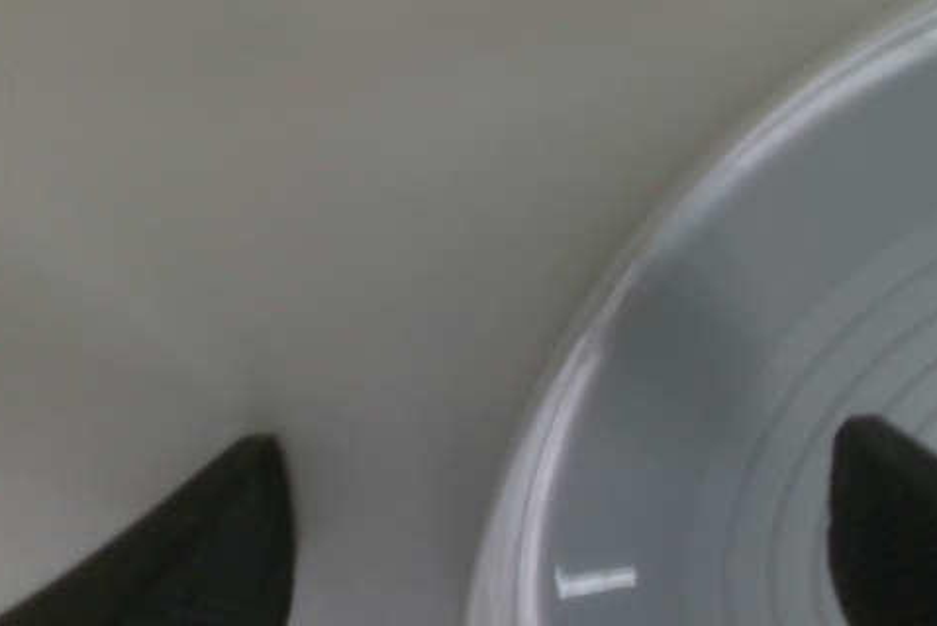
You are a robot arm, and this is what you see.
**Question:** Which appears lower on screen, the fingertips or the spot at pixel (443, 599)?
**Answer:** In the shot, the spot at pixel (443, 599) appears lower than the fingertips.

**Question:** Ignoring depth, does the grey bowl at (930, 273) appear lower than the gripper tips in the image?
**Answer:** No.

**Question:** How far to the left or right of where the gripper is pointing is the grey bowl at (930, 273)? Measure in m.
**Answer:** 0.05 meters right.

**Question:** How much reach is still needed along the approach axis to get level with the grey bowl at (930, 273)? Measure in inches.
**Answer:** 1 inch.

